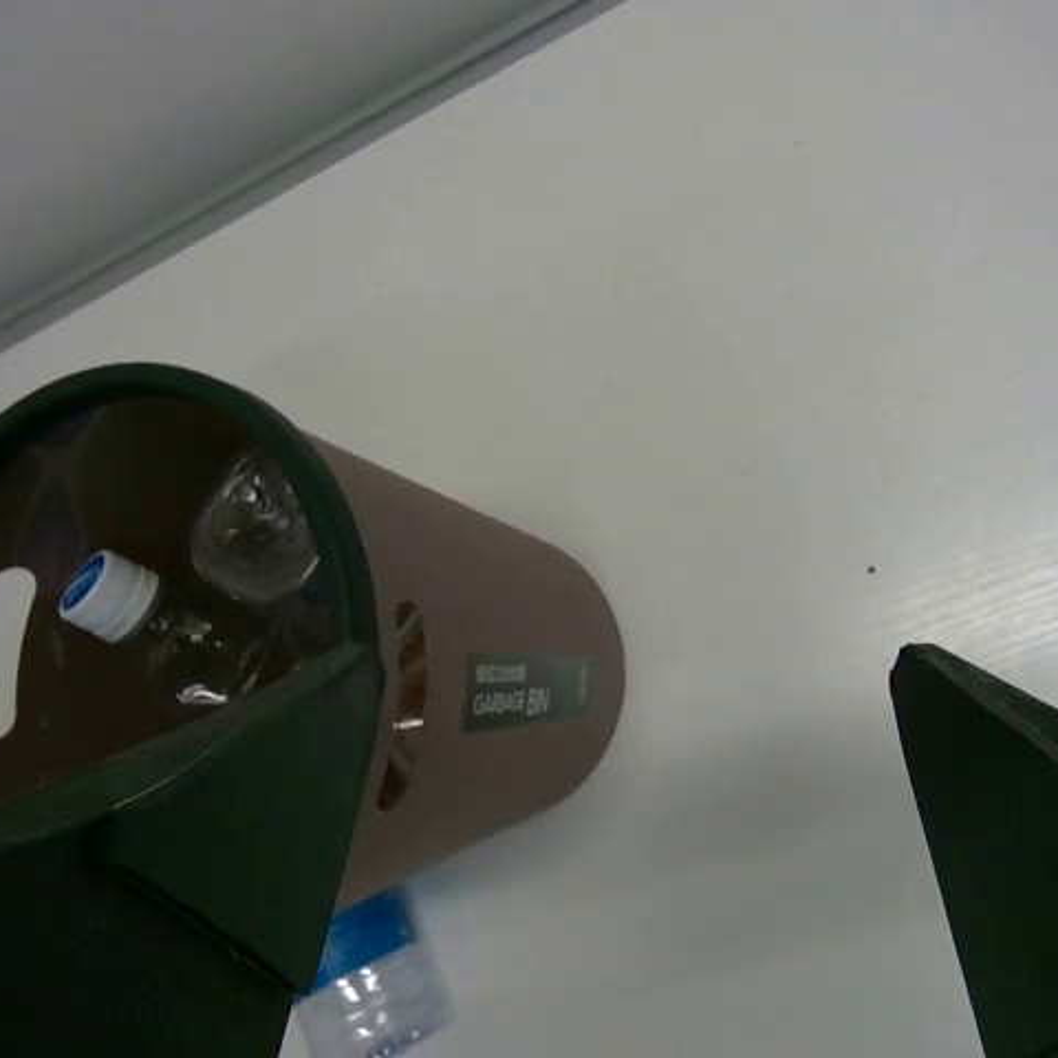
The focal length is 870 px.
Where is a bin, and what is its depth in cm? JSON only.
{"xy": [492, 640], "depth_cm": 31.0}
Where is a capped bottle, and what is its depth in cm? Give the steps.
Position in the image: (113, 598)
Endpoints: (149, 684), (194, 593)
Apparent span = √((194 - 149)² + (684 - 593)²) = 102 px
Actual span ≈ 3.9 cm
Distance from the camera = focal length × actual span / apparent span = 870 × 3.9 / 102 = 33.3 cm
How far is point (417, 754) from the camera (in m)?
0.26
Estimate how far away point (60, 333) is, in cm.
64.3
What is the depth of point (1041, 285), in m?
0.41
